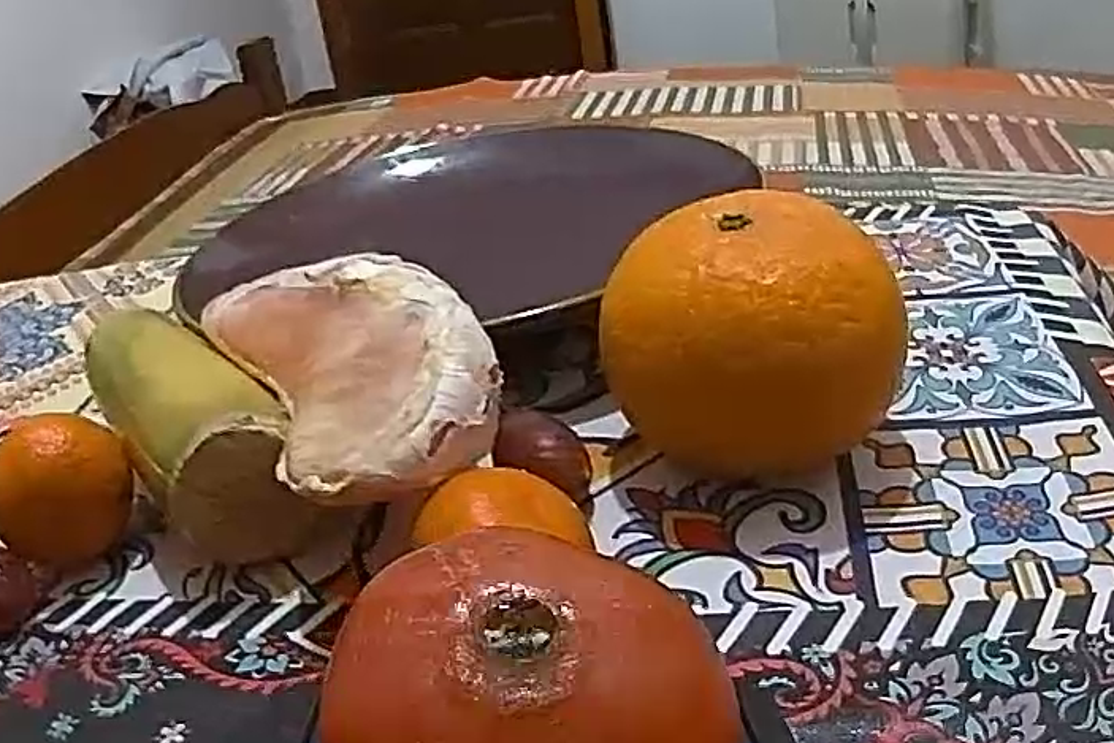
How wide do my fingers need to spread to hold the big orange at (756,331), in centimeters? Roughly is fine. 6 centimeters
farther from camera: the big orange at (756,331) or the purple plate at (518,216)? the purple plate
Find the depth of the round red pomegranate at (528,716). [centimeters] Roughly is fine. 9 centimeters
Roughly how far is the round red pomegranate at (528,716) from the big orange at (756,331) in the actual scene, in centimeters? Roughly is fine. 11 centimeters
